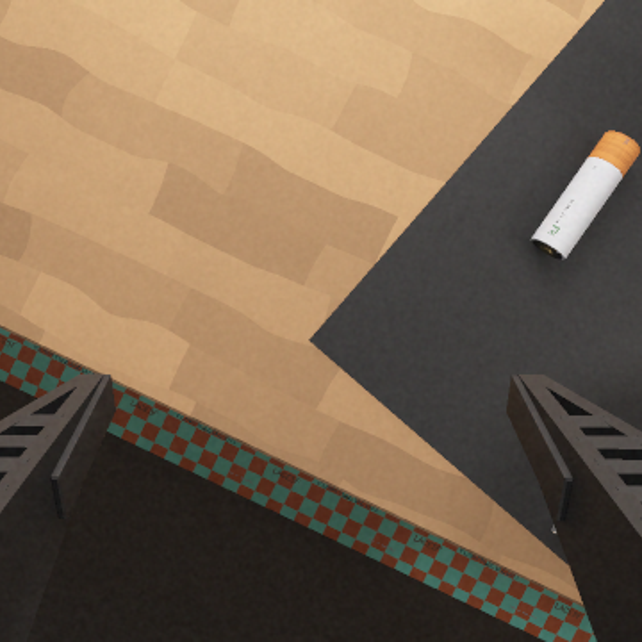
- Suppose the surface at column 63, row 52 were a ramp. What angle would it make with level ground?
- approx. 0 deg
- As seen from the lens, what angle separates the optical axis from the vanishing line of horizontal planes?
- approx. 87 deg
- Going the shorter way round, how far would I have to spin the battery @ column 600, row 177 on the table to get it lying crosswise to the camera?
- approx. 55 deg
